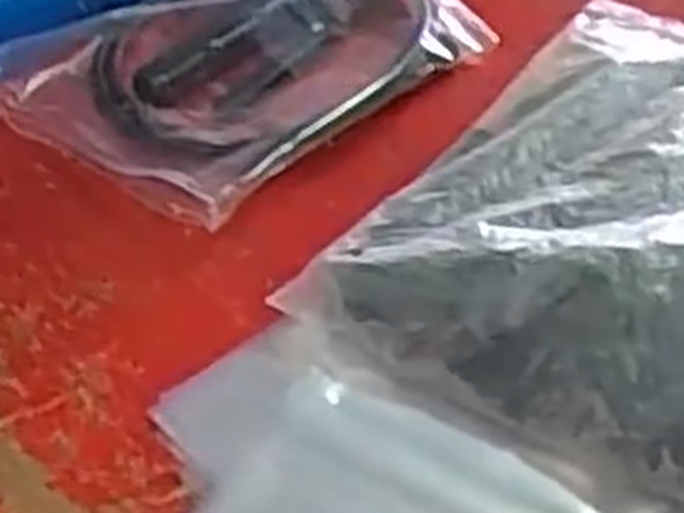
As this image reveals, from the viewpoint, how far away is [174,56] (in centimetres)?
87.9

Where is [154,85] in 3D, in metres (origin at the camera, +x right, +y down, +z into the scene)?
(-0.123, -0.112, 0.866)

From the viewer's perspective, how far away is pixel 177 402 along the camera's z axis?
0.698m

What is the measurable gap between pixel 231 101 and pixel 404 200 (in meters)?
0.168

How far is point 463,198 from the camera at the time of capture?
0.755 m

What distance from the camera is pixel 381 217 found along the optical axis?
74.6 centimetres

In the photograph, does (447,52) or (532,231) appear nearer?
(532,231)

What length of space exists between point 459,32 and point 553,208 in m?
0.193

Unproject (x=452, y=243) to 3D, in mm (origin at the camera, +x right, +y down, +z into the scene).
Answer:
(60, -7, 716)

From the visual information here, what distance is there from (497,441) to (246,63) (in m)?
0.341

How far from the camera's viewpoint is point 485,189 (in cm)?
75.6

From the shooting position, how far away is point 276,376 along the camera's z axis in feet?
2.321

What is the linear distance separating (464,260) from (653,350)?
107mm

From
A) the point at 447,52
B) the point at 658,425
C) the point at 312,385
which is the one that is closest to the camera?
the point at 658,425

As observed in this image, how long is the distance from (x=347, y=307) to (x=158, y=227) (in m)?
0.153

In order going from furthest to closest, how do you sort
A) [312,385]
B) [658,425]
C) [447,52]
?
[447,52] > [312,385] > [658,425]

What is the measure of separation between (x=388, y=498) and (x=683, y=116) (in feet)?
1.006

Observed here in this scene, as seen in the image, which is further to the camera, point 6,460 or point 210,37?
point 210,37

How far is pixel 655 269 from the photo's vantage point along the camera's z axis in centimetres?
67.5

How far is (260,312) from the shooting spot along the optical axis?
74.5 centimetres

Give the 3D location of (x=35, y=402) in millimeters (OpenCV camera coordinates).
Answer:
(-164, 78, 709)

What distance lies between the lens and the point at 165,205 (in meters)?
0.802
